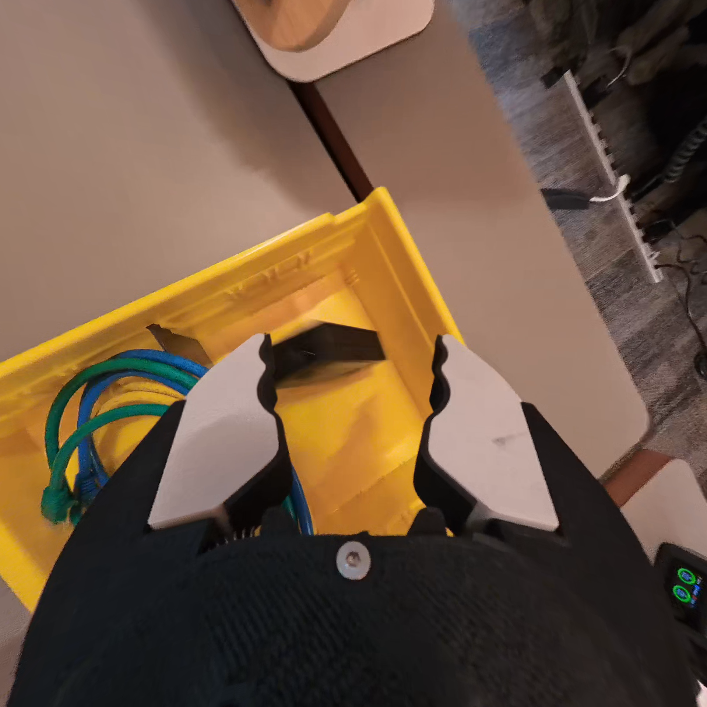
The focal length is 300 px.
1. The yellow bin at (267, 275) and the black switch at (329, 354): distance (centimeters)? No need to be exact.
The vector from the yellow bin at (267, 275) to the black switch at (329, 354) has a length of 6cm.
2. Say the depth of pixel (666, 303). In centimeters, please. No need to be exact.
Along the camera's viewing axis, pixel (666, 303) is 128cm out.
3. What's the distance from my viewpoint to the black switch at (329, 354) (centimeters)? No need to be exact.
Measured from the camera, the black switch at (329, 354) is 20cm away.
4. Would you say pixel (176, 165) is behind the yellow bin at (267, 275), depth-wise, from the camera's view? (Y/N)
Y.
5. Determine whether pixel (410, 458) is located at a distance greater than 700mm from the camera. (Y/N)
N.
